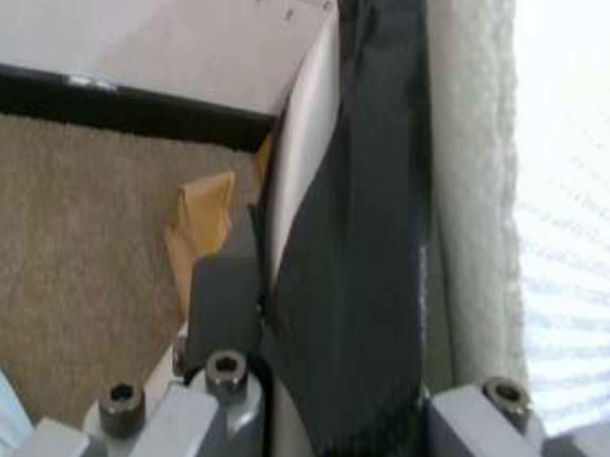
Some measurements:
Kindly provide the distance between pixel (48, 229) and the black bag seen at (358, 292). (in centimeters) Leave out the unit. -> 53.4
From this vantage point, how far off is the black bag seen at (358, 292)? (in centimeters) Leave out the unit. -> 9.7
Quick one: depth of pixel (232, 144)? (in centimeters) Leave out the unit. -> 76.6
